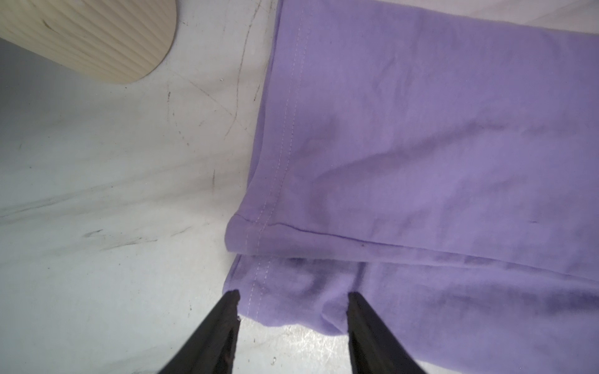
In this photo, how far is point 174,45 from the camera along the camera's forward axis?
0.17 metres

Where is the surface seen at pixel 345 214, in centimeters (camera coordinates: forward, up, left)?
(14.5, -2.0, -3.5)

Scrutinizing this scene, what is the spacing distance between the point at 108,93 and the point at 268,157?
0.462 ft

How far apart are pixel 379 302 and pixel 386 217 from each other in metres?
0.05

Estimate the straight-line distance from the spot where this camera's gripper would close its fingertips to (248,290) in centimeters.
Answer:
4.9

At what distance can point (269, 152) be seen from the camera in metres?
0.15

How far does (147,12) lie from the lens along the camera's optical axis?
13.6 cm

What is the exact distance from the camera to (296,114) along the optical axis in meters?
0.15

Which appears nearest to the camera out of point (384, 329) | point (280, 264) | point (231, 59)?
point (384, 329)

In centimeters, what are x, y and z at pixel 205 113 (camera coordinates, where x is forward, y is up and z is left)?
(16.3, 5.1, 7.0)

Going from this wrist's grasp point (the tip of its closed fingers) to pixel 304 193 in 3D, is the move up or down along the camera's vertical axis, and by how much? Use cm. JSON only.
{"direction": "up", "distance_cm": 4.4}

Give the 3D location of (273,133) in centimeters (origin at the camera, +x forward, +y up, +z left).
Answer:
(15.3, 3.4, 1.6)

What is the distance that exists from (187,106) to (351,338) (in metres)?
0.18

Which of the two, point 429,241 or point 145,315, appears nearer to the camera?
point 429,241

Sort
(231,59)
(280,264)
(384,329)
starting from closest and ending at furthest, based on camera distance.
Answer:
(384,329) → (280,264) → (231,59)

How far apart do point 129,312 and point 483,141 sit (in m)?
0.29

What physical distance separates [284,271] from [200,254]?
0.229 ft

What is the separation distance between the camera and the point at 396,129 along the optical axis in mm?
148

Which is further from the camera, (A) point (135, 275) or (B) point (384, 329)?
(A) point (135, 275)

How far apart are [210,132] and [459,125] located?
180mm

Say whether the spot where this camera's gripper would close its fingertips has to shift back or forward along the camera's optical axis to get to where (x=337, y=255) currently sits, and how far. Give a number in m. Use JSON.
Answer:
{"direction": "forward", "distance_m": 0.041}

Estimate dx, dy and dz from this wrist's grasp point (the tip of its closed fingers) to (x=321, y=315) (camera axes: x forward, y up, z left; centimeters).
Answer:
(3.9, -2.9, -1.7)

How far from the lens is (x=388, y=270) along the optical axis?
0.463ft

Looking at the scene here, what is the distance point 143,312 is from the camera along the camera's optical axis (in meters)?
0.16

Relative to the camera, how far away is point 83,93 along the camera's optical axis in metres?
0.17

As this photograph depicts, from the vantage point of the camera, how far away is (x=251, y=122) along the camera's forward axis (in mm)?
161
